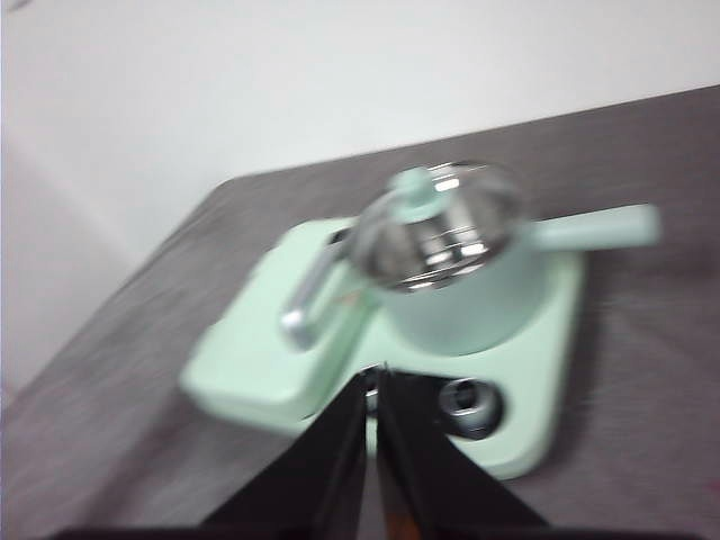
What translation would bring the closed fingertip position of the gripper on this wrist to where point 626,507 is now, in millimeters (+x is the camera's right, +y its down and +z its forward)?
(170, 130, 215)

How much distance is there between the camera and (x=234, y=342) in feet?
1.677

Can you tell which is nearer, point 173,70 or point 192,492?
point 192,492

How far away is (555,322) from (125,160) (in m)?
1.154

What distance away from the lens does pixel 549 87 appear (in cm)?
72.8

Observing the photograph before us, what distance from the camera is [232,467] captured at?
20.01 inches

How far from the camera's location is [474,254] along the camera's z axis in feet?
1.218

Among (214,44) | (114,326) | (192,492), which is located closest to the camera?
(192,492)

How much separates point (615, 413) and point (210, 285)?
616 millimetres

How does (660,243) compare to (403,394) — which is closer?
(403,394)

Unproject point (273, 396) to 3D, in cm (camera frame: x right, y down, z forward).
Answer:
(-8.2, 11.0, 43.5)

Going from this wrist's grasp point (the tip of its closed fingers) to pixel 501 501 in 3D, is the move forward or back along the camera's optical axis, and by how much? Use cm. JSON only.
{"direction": "back", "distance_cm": 5.2}

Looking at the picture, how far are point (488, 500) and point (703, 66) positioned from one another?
745 millimetres

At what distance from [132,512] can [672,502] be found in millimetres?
490

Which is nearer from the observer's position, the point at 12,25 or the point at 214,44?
the point at 214,44

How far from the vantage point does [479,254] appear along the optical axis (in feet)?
1.200

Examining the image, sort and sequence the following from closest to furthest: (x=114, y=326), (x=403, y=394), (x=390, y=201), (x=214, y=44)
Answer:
(x=403, y=394)
(x=390, y=201)
(x=114, y=326)
(x=214, y=44)

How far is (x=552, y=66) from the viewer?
0.707m

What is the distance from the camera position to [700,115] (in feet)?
1.984

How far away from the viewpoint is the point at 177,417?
60.2cm

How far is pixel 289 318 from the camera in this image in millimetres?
445

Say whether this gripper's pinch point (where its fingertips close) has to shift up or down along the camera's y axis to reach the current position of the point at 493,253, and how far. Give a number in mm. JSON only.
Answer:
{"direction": "up", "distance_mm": 40}

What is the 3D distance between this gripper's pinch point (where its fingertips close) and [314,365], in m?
0.326

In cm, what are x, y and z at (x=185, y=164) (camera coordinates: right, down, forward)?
(-42.2, -23.8, 116.6)

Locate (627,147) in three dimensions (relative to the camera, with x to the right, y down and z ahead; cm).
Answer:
(31.2, -14.6, 61.8)

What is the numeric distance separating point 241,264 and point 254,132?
1.090ft

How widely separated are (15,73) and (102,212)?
420 millimetres
